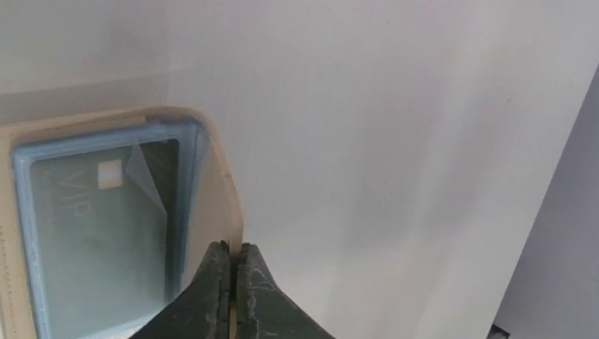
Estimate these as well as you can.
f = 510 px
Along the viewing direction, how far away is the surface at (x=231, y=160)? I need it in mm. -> 241 millimetres.
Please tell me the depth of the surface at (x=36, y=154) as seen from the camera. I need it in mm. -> 166 millimetres.
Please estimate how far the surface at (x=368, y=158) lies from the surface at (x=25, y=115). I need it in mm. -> 205 millimetres.
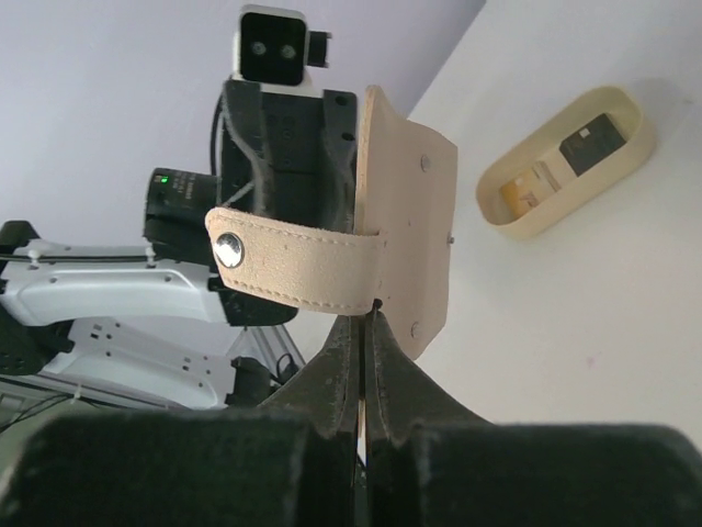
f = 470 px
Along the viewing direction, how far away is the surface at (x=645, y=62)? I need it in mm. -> 511 millimetres.
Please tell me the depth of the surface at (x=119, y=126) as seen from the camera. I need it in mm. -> 723 millimetres.
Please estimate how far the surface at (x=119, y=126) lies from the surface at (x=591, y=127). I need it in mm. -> 655 millimetres.
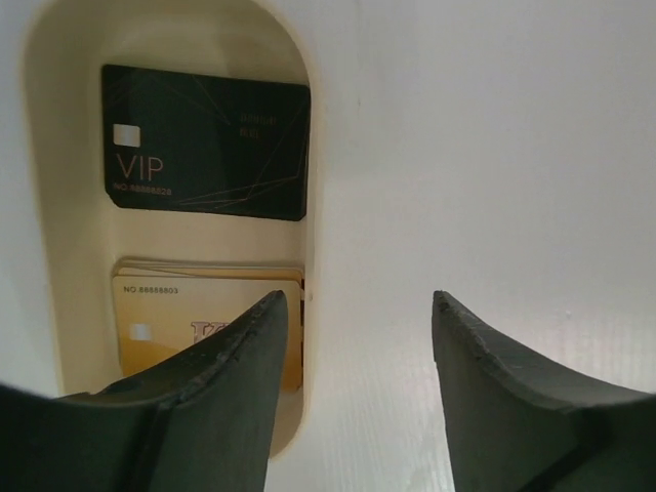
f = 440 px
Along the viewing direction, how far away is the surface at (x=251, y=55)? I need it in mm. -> 186 millimetres.
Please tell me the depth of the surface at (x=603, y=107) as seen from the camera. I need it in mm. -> 178 millimetres.
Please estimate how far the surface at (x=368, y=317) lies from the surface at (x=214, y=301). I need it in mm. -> 73 millimetres.
